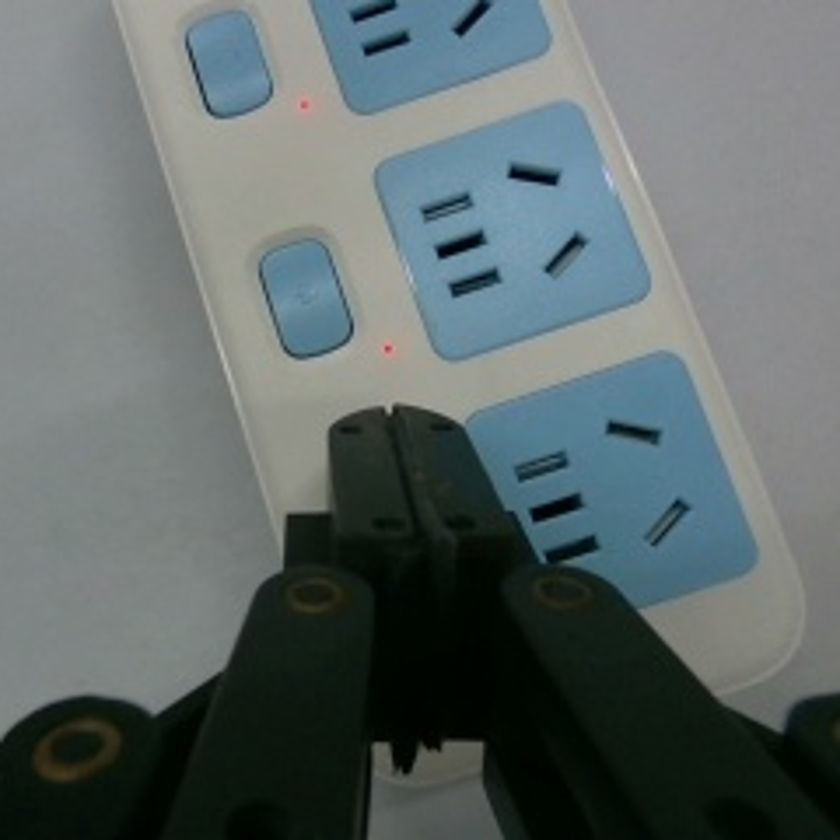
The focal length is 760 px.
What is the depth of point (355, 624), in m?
0.066
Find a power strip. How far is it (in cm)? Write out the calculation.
Pixel: (428, 253)
Edges: (244, 417), (667, 248)
Span in pixels = sqrt((667 - 244)**2 + (417 - 248)**2) = 456 px
Real span ~ 6.9 cm
Distance = focal length * real span / span in pixels = 760 * 6.9 / 456 = 11.5 cm
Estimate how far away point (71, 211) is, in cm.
15.4
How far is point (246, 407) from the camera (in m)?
0.117
